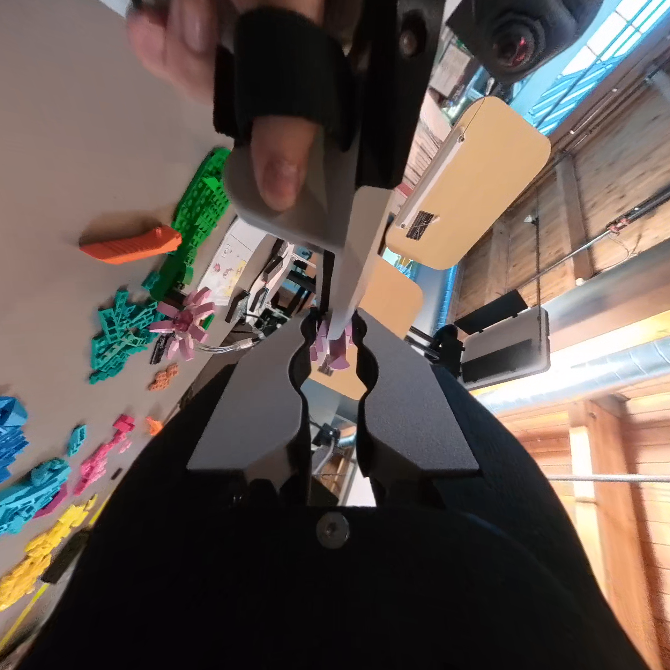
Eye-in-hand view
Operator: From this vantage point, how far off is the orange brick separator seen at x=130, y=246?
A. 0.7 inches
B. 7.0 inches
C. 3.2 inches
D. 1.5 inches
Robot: B.
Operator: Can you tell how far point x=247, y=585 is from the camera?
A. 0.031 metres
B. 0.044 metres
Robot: B.
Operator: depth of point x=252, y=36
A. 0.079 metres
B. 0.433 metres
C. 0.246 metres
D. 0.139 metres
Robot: A.
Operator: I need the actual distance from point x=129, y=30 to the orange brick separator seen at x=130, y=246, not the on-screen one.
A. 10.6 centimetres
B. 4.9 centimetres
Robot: A.
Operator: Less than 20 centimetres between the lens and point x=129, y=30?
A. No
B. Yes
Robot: B.
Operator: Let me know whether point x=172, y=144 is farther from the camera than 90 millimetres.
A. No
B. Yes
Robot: B.
